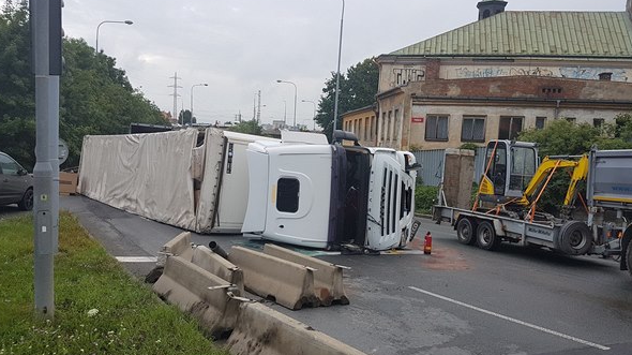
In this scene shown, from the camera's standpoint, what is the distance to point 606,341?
6.41 m

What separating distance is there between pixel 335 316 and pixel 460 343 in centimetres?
158

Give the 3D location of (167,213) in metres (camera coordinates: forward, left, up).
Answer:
(14.97, 4.12, -1.01)

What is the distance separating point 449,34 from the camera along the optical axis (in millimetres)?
47314

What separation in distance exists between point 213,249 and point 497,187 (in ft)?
30.1

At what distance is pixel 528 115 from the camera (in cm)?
3323

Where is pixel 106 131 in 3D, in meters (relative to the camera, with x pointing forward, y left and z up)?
(39.54, 15.34, 3.38)

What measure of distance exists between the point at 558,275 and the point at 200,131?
29.6 ft

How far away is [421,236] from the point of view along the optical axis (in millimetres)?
15900

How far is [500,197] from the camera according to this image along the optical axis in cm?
1430

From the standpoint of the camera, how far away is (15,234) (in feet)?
33.3

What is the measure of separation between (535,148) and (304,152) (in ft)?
23.4

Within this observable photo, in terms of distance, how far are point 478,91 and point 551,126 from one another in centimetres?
1105

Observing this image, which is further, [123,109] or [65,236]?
[123,109]

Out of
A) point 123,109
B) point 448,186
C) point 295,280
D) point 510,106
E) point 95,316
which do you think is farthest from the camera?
point 123,109

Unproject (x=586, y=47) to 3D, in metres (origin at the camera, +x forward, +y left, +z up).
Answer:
(43.62, -22.16, 10.62)

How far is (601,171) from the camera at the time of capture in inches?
422

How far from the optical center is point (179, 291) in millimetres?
6486

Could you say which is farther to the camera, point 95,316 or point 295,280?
point 295,280

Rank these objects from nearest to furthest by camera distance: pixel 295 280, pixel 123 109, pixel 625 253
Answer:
pixel 295 280 → pixel 625 253 → pixel 123 109

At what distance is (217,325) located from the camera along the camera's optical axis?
17.9 ft

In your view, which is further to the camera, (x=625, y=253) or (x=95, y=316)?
(x=625, y=253)

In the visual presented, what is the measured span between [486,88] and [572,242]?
78.8 ft
